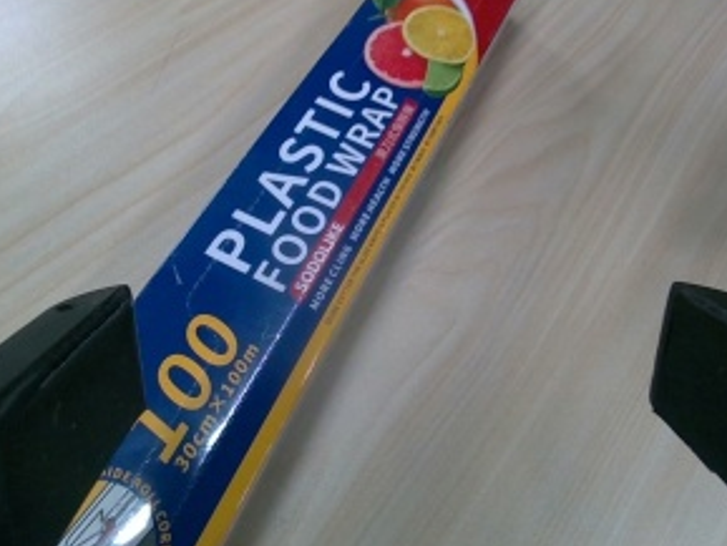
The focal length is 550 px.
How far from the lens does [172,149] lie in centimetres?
22.1

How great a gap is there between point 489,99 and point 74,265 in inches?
7.84

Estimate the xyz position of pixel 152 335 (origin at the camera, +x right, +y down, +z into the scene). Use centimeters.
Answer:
(-5.5, 1.6, 13.9)

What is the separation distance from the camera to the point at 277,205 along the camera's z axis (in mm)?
161

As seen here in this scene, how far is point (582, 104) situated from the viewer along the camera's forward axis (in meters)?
0.278

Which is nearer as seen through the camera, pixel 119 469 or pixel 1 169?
pixel 119 469

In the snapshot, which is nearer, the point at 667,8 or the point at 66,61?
the point at 66,61

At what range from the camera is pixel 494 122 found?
26.2 cm

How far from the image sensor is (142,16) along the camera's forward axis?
245 mm

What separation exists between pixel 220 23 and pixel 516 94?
0.482 ft

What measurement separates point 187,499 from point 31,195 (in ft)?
0.464

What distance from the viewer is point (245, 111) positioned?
23.6 cm

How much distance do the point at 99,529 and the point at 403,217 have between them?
0.512 ft

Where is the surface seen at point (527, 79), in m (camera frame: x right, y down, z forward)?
(0.082, -0.098, 0.277)

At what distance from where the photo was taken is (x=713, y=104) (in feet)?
0.978

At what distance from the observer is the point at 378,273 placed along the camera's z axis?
0.713ft

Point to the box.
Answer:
[313, 245]

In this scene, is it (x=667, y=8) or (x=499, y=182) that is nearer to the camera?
(x=499, y=182)
